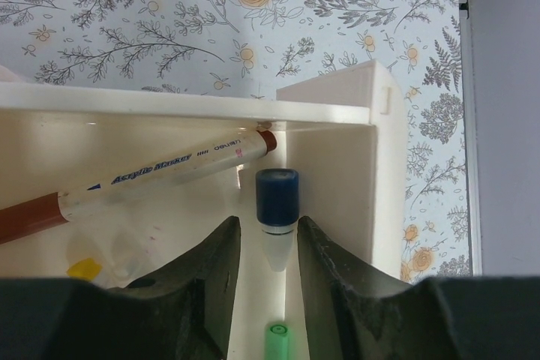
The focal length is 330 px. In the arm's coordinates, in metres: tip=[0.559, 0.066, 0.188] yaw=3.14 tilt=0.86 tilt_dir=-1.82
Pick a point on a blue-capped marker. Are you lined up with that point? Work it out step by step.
Blue-capped marker: at (277, 196)
Spot straight below the gripper: (268, 223)
Offset right in the picture ≈ -0.001 m
Offset up in the picture ≈ 0.013 m
Picture right, in the arm's axes = (cos(yaw), sin(yaw)) = (cos(3.14), sin(3.14)) = (-1.000, 0.002)
Picture up, in the arm's axes = (-sin(yaw), cos(yaw)) = (-0.002, -1.000)
Move = offset right × picture right + offset up × picture up = -0.001 × (-1.000, 0.002) + 0.013 × (-0.002, -1.000) = (0.001, -0.013) m
Goal = tip + move = (0.559, 0.066) + (0.001, -0.013) = (0.560, 0.053) m
Distance to move = √(0.001² + (-0.013)²) = 0.013 m
Lined up (within 0.02 m)? 0.013 < 0.02, so yes
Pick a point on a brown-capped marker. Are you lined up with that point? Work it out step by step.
Brown-capped marker: at (114, 187)
Spot straight below the gripper: (268, 223)
Offset right in the picture ≈ -0.064 m
Offset up in the picture ≈ 0.018 m
Picture right, in the arm's axes = (cos(yaw), sin(yaw)) = (cos(3.14), sin(3.14)) = (-1.000, 0.002)
Picture up, in the arm's axes = (-sin(yaw), cos(yaw)) = (-0.002, -1.000)
Move = offset right × picture right + offset up × picture up = -0.064 × (-1.000, 0.002) + 0.018 × (-0.002, -1.000) = (0.064, -0.018) m
Goal = tip + move = (0.559, 0.066) + (0.064, -0.018) = (0.623, 0.048) m
Distance to move = √(0.064² + (-0.018)²) = 0.066 m
Lined up (within 0.02 m)? 0.066 ≥ 0.02, so no
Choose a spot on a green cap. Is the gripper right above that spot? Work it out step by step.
Green cap: at (276, 331)
Spot straight below the gripper: (268, 223)
Offset right in the picture ≈ 0.009 m
Offset up in the picture ≈ -0.062 m
Picture right, in the arm's axes = (cos(yaw), sin(yaw)) = (cos(3.14), sin(3.14)) = (-1.000, 0.002)
Picture up, in the arm's axes = (-sin(yaw), cos(yaw)) = (-0.002, -1.000)
Move = offset right × picture right + offset up × picture up = 0.009 × (-1.000, 0.002) + (-0.062) × (-0.002, -1.000) = (-0.009, 0.062) m
Goal = tip + move = (0.559, 0.066) + (-0.009, 0.062) = (0.550, 0.128) m
Distance to move = √((-0.009)² + 0.062²) = 0.063 m
Lined up (within 0.02 m)? 0.063 ≥ 0.02, so no
